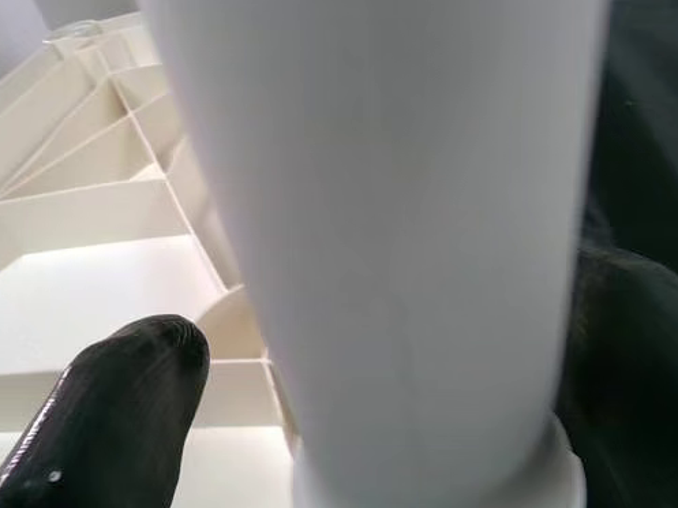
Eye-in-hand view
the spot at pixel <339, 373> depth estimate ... 62 millimeters.
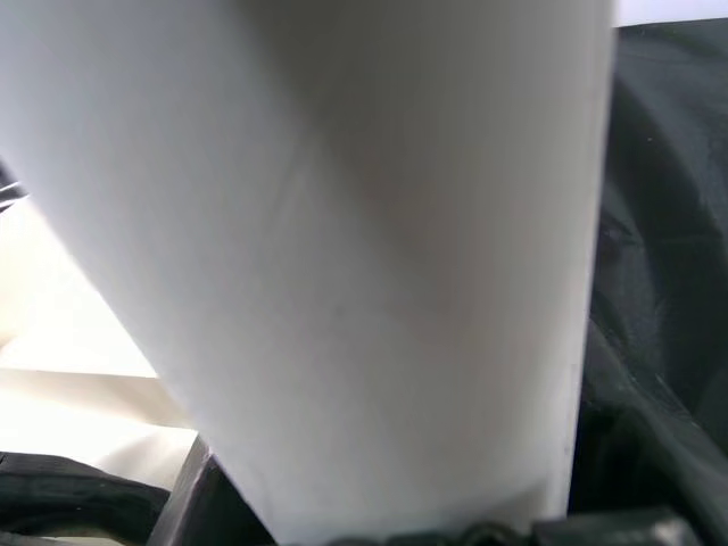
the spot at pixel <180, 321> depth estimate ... 58 millimeters.
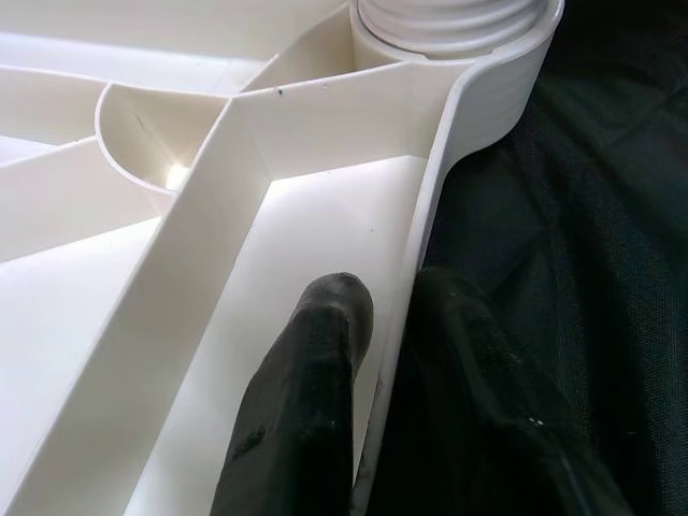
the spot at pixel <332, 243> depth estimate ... 124 millimeters.
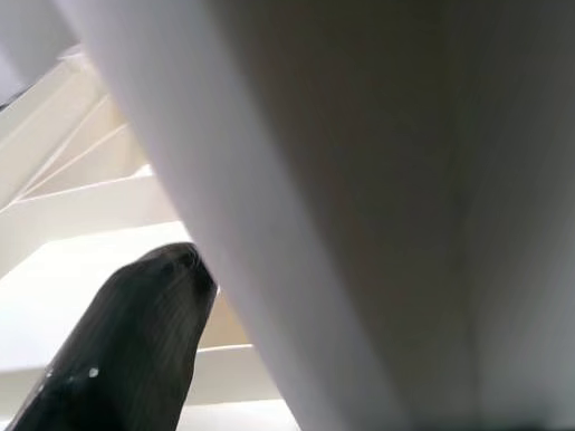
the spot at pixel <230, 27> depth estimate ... 45 millimeters.
